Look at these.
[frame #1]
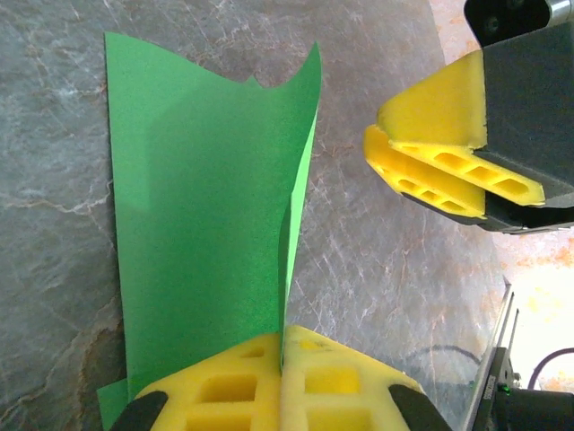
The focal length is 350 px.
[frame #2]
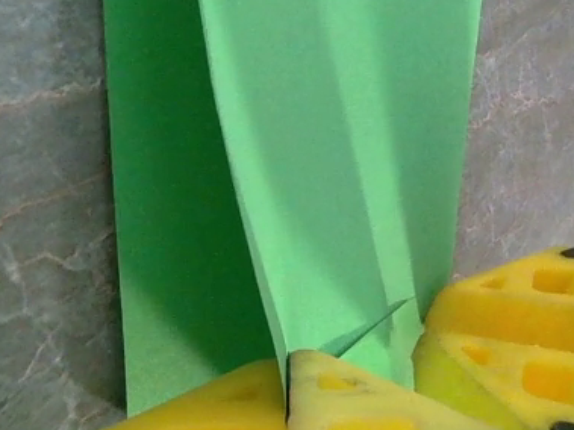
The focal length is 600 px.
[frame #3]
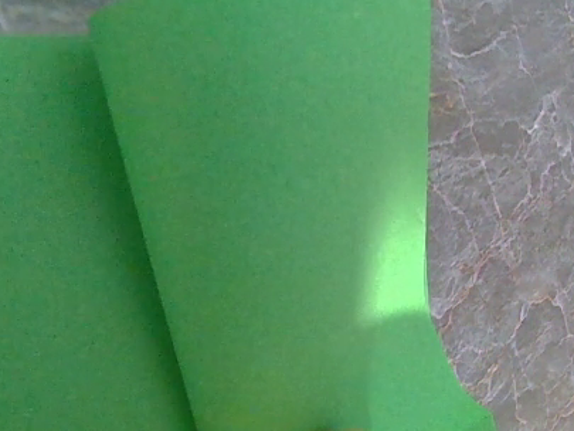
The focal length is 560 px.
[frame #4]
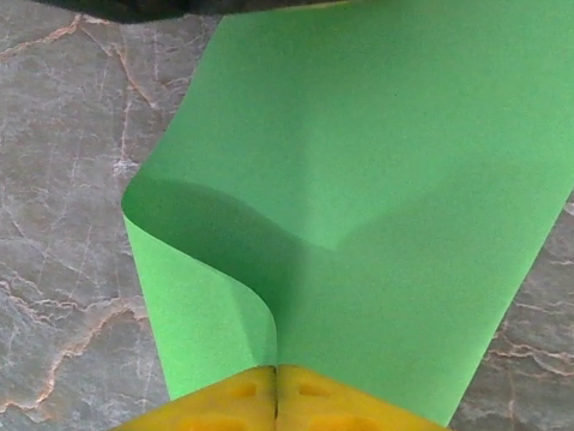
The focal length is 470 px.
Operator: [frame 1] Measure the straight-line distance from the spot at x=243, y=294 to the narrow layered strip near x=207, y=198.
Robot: 3.6 centimetres
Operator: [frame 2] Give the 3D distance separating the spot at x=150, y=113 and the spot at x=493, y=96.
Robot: 11.2 centimetres
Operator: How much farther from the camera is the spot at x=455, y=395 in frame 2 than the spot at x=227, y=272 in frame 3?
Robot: 5.0 centimetres
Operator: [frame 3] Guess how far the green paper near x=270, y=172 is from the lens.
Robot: 7.8 centimetres
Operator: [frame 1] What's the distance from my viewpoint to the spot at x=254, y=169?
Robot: 14.4 centimetres
